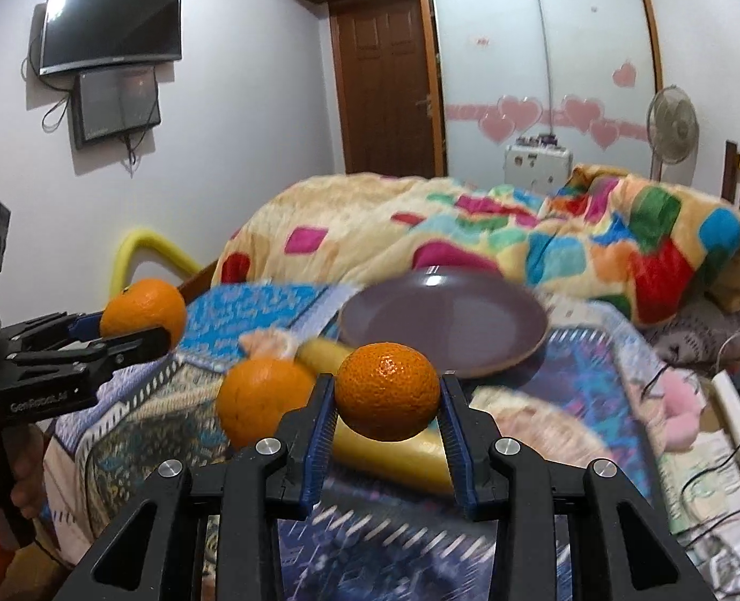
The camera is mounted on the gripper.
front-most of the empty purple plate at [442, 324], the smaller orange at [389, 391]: smaller orange
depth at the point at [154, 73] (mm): 925
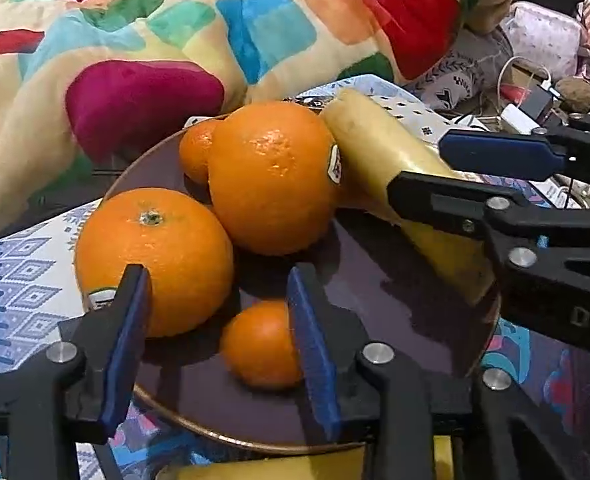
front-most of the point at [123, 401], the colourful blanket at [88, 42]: point at [123, 401]
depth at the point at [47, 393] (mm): 64
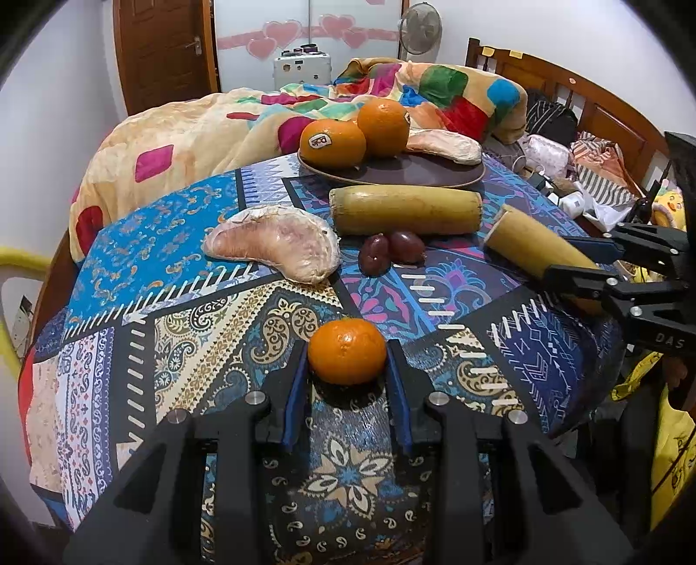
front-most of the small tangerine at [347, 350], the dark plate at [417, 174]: small tangerine
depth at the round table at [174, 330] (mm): 136
